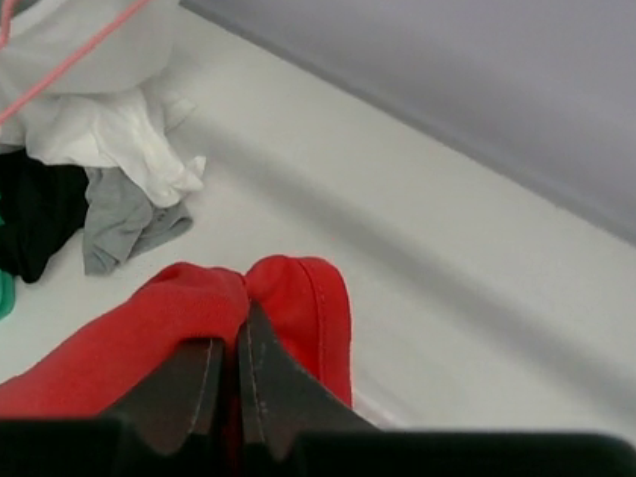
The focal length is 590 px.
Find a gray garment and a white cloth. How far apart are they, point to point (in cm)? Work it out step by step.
Gray garment: at (124, 226), depth ≈ 57.0 cm
White cloth: at (99, 118), depth ≈ 59.3 cm
Offset in the image plane ≈ 11.3 cm
Depth offset = 59.3 − 57.0 = 2.3 cm
Distance = √(offset in the image plane² + depth offset²) = √(11.3² + 2.3²) = 11.5 cm
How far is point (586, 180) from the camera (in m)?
0.656
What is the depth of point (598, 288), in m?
0.610
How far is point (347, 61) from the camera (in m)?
0.738
